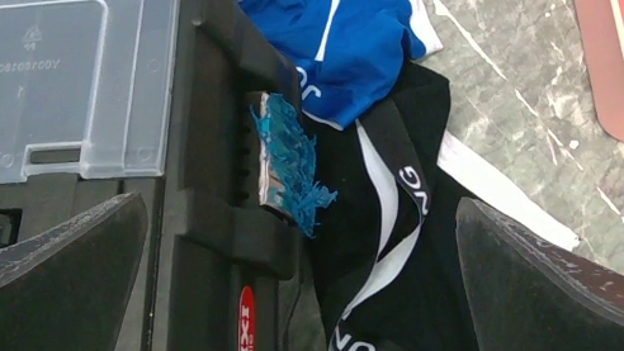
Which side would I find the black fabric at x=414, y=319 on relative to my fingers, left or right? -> right
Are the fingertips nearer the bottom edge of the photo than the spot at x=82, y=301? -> no
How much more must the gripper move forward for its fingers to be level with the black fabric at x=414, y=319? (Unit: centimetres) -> 6.6
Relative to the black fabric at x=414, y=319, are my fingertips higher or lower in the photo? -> higher
